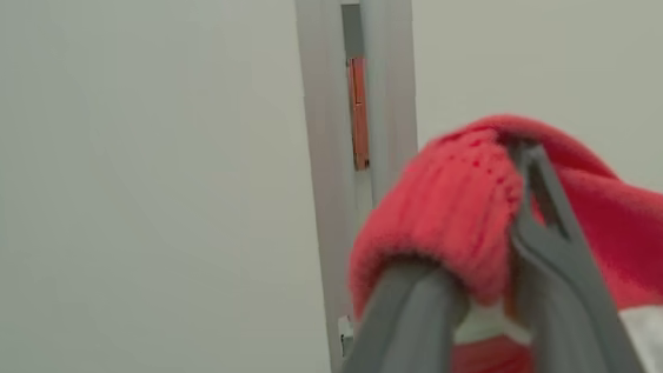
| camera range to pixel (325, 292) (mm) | 468 |
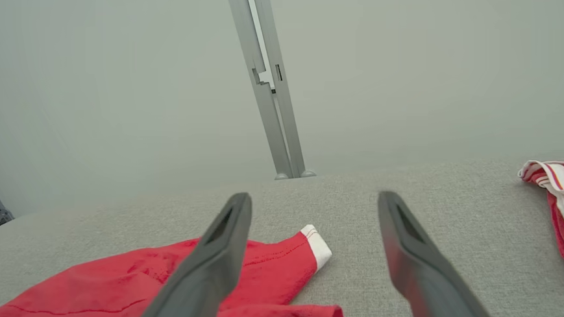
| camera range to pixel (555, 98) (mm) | 608 |
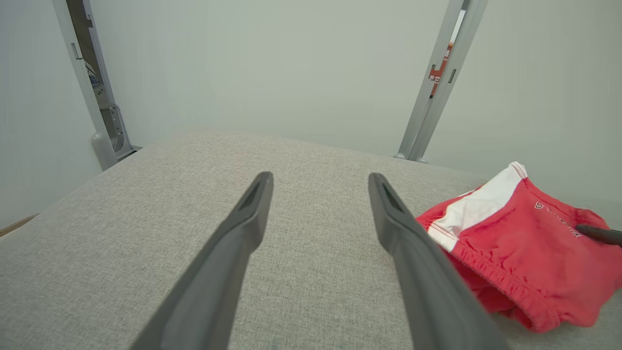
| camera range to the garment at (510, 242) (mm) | 197 |
